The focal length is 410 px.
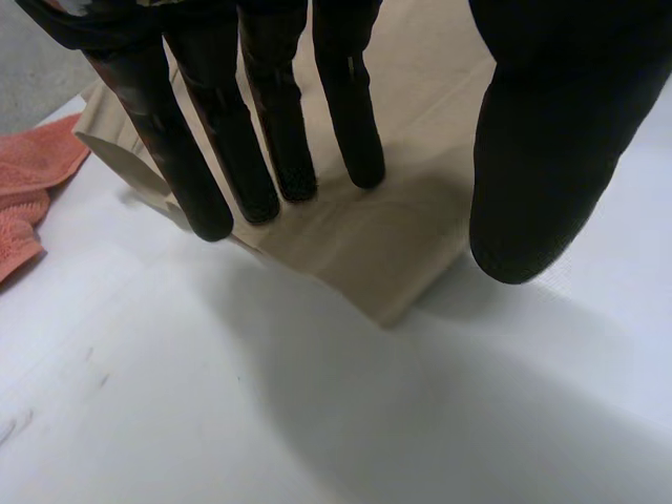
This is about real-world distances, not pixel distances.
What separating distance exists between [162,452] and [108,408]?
38 millimetres

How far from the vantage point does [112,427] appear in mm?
180

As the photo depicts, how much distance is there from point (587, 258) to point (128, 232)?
10.05 inches

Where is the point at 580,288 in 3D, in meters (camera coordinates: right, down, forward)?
(0.095, 0.013, 0.161)

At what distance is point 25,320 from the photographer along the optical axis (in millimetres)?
233

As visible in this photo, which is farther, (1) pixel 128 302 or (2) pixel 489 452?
(1) pixel 128 302

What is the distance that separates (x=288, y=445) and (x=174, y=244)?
140mm

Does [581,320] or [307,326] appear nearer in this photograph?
[581,320]

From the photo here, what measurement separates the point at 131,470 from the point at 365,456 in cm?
9.8

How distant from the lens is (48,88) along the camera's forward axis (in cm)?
59.3

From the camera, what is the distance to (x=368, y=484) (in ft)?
0.459

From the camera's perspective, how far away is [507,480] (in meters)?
0.128

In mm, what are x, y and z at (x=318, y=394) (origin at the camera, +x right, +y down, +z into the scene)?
(-7, 55, 164)

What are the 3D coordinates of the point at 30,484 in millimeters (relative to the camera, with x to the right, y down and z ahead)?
(-130, 98, 174)

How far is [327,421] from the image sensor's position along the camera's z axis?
0.156m

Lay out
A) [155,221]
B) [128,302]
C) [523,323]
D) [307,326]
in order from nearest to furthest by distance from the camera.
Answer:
[523,323] < [307,326] < [128,302] < [155,221]

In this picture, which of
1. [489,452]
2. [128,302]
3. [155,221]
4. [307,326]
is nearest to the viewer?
[489,452]

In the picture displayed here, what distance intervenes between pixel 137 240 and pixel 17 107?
0.504 m

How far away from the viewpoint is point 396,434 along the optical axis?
0.147 meters

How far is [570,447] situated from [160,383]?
0.165 m

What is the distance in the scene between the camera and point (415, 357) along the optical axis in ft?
0.530

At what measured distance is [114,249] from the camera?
256 mm

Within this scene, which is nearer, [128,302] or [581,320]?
[581,320]
